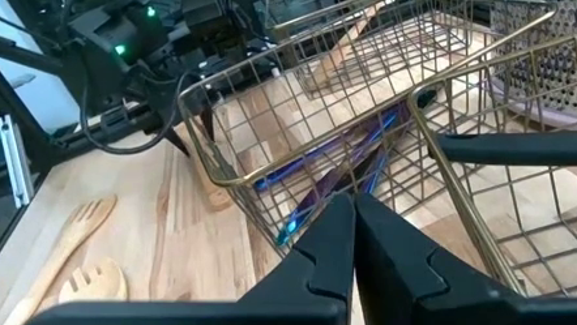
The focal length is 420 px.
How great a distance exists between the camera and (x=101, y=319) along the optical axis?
36 mm

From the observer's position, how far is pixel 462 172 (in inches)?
14.25

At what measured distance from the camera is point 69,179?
679 millimetres

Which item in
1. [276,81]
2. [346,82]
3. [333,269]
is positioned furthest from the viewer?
[276,81]

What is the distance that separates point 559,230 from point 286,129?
1.113 ft

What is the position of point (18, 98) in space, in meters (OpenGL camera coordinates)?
(-0.435, 0.105, -0.702)

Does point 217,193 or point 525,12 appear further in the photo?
point 217,193

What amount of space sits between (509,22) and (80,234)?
519mm

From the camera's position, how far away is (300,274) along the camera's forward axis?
65 millimetres

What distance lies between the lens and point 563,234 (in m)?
0.28

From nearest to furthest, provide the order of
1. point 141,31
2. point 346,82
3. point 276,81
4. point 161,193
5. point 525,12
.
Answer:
point 525,12 → point 141,31 → point 161,193 → point 346,82 → point 276,81

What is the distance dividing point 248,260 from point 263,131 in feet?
0.77

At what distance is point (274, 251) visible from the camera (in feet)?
1.23

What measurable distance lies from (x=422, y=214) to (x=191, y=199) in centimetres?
27.1

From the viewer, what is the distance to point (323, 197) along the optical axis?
0.40 meters

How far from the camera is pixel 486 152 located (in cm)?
22.2

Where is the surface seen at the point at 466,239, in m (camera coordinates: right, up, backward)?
(0.132, -0.057, -0.307)

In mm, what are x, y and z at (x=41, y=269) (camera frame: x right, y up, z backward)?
(-273, -118, -491)

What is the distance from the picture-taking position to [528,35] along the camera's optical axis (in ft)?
1.08

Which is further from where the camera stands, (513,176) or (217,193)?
(217,193)

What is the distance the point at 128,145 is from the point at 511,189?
59.0 centimetres

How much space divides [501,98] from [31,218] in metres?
0.62

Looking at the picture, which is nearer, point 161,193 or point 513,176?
point 513,176
